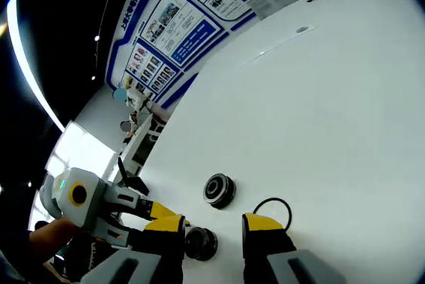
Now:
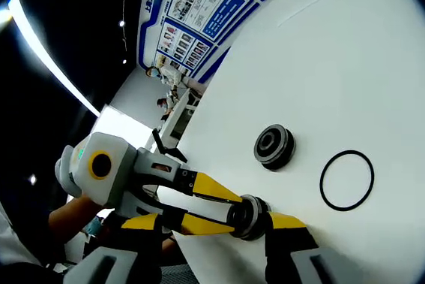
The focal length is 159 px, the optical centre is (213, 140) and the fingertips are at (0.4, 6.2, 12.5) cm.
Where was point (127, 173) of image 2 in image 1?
[99, 201]
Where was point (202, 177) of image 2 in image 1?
[157, 206]
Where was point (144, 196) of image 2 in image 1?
[112, 221]
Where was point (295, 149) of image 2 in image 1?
[235, 192]
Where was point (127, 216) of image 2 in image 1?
[101, 236]
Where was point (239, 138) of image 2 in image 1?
[191, 176]
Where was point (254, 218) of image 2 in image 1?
[202, 244]
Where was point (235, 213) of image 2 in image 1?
[189, 240]
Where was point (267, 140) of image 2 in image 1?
[212, 186]
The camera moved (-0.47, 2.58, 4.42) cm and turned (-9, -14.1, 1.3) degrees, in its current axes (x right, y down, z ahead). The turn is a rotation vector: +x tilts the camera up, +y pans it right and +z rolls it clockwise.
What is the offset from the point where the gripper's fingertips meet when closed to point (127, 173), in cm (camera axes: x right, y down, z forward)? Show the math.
In image 1: (99, 201)
Lens distortion: too large to triangulate
Estimated depth: about 15.8 cm
Right of the camera: about -9.7 cm
Down from the camera: about 3.6 cm
Offset = (right, down, depth) - fingertips = (-9.7, 3.6, 15.8) - (0.4, 6.2, 12.5) = (-10.1, -2.6, 3.3) cm
Between the fingers? no
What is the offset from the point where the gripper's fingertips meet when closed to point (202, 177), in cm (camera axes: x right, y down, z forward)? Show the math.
In image 1: (157, 206)
Lens distortion: too large to triangulate
Estimated depth: about 14.3 cm
Right of the camera = (x - centre x) * depth / focal length = (202 - 213) * 14.3 / 159 = -1.0 cm
Down from the camera = (y - centre y) * depth / focal length = (177 - 140) * 14.3 / 159 = 3.3 cm
Offset = (right, down, depth) - fingertips = (-1.0, 3.3, 14.3) - (0.4, 6.2, 12.5) = (-1.4, -2.9, 1.8) cm
Between the fingers? no
